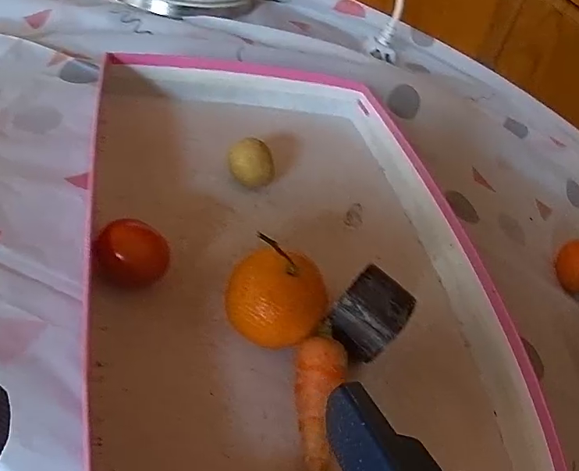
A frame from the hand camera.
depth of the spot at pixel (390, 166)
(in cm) Around 31.0 centimetres.
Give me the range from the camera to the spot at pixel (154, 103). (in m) Around 0.291 metres.
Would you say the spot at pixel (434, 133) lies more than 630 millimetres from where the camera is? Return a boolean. False
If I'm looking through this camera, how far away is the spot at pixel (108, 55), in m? Around 0.271 metres.
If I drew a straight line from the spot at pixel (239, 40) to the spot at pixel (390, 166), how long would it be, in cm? Around 17.3 centimetres.
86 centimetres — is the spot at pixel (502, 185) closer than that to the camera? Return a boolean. True
